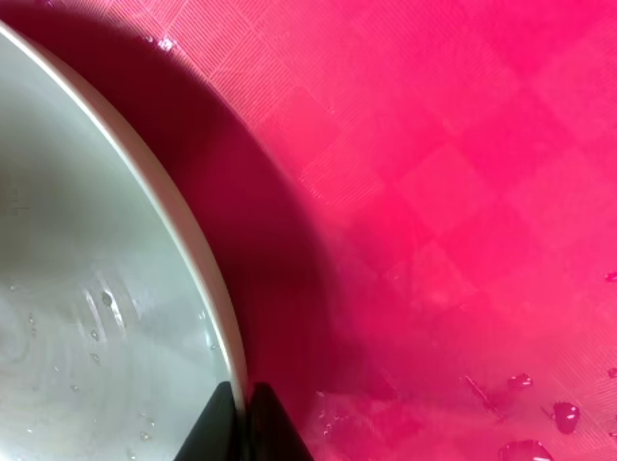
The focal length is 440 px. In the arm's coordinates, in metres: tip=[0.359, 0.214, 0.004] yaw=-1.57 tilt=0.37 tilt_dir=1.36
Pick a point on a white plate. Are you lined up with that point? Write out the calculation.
White plate: at (51, 322)
Where the gripper would land: (260, 371)
Error right in the picture ≈ -0.057 m
Error up in the picture ≈ 0.005 m
Picture right, in the arm's axes = (cos(yaw), sin(yaw)) = (cos(-1.57), sin(-1.57)) = (0.001, -1.000)
Picture up, in the arm's axes = (-sin(yaw), cos(yaw)) = (1.000, 0.001)
Move = error right × picture right + error up × picture up = -0.057 × (0.001, -1.000) + 0.005 × (1.000, 0.001) = (0.005, 0.057) m
Target = tip + move = (0.359, 0.214) + (0.005, 0.057) = (0.364, 0.271) m
Distance to move = √(0.005² + 0.057²) = 0.057 m
Lined up (within 0.02 m)? 0.057 ≥ 0.02, so no
